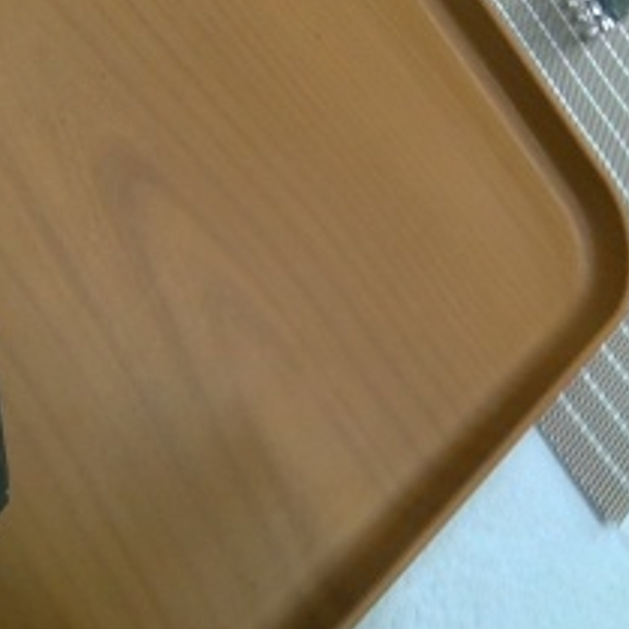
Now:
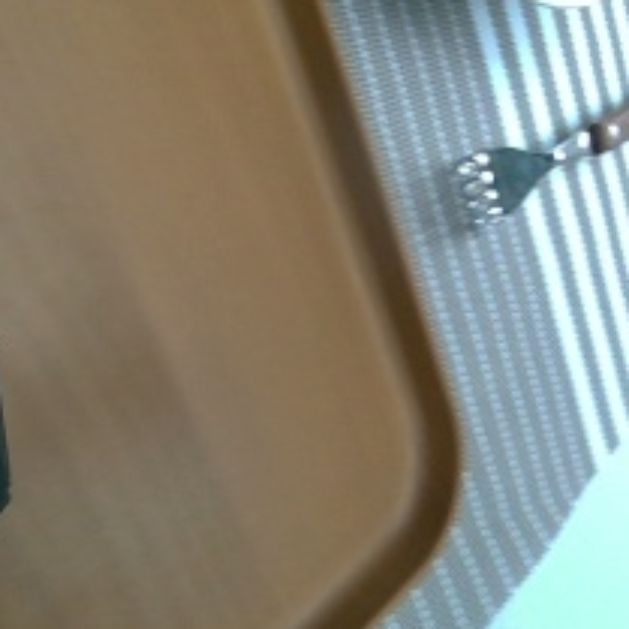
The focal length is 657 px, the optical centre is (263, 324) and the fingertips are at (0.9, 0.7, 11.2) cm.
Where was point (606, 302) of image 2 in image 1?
out of view
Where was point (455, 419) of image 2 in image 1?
[623, 212]
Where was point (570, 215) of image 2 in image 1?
out of view
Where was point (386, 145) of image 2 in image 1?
out of view
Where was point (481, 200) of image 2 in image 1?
[588, 13]
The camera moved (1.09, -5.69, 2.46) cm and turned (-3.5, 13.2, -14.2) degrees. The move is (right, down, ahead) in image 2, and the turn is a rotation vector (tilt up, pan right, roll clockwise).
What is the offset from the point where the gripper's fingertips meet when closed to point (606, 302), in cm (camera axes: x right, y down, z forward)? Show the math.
In image 1: out of view, so can't triangulate
Depth by eye ≈ 27.7 cm
Right of the camera = (x − centre x) × depth ÷ focal length = (606 − 263) × 27.7 ÷ 657 = 14.5 cm
Down from the camera = (y − centre y) × depth ÷ focal length = (302 − 324) × 27.7 ÷ 657 = -0.9 cm
Offset = (right, down, depth) − fingertips = (14.5, -0.9, 27.7) − (0.9, 0.7, 11.2) = (13.6, -1.6, 16.5) cm
Between the fingers? no
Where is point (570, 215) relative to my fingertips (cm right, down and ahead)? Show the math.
In image 1: out of view, so can't triangulate
Depth by eye ≈ 25.8 cm
Right of the camera = (x − centre x) × depth ÷ focal length = (570 − 263) × 25.8 ÷ 657 = 12.1 cm
Down from the camera = (y − centre y) × depth ÷ focal length = (215 − 324) × 25.8 ÷ 657 = -4.3 cm
Offset = (right, down, depth) − fingertips = (12.1, -4.3, 25.8) − (0.9, 0.7, 11.2) = (11.2, -5.0, 14.6) cm
Between the fingers? no
